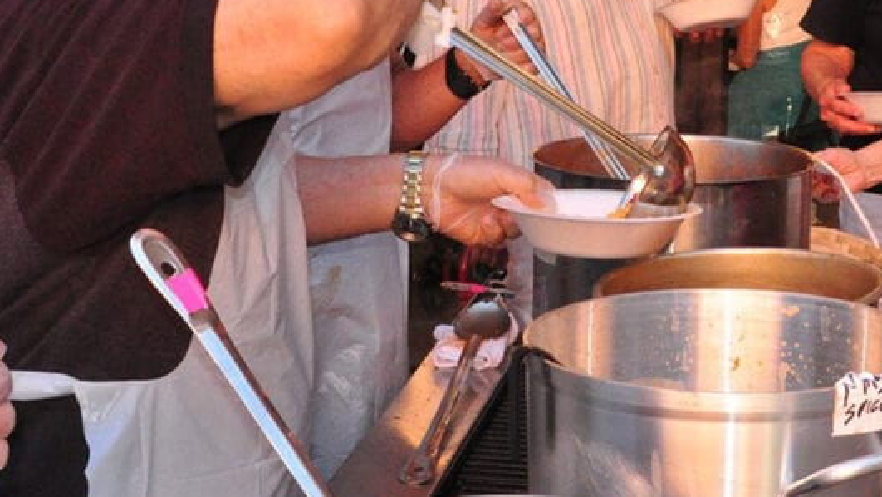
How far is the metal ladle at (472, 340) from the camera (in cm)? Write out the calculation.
Opposite edges: (499, 293), (402, 481)
Actual size ≈ 25.8 cm
Size in the image = √((499 − 402)² + (481 − 293)²) = 212 px
Focal length ≈ 1590 px
Distance = focal length × actual size ÷ size in the image = 1590 × 25.8 ÷ 212 = 193.5 cm
